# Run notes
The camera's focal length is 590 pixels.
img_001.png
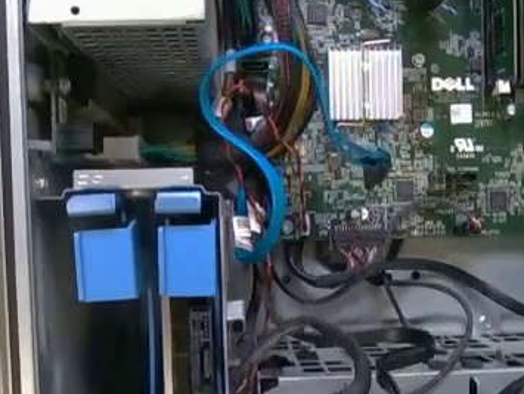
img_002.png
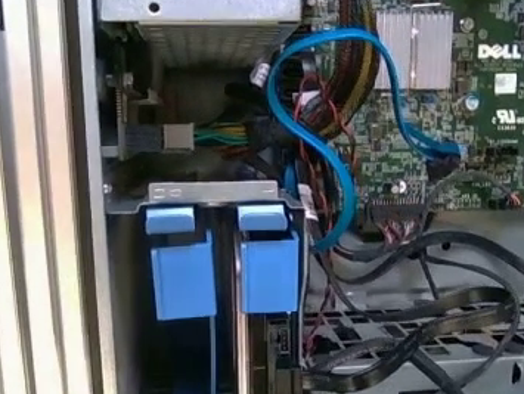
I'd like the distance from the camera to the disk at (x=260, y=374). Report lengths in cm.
About 21.4 cm
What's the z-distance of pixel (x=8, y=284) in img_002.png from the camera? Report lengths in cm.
About 34.4 cm
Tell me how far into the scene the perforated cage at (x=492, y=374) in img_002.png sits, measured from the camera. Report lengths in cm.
About 28.4 cm
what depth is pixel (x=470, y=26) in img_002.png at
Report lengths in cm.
About 34.1 cm
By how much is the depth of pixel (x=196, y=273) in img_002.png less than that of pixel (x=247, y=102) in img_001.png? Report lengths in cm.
11.8 cm
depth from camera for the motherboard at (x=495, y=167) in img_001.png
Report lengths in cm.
About 36.3 cm
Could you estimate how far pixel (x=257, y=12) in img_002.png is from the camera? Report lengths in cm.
About 18.5 cm
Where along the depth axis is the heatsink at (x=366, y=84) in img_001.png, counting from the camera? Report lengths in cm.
About 35.1 cm
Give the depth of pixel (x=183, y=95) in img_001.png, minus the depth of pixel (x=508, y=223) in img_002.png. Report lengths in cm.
-5.2 cm
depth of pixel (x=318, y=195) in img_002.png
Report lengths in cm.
About 30.1 cm
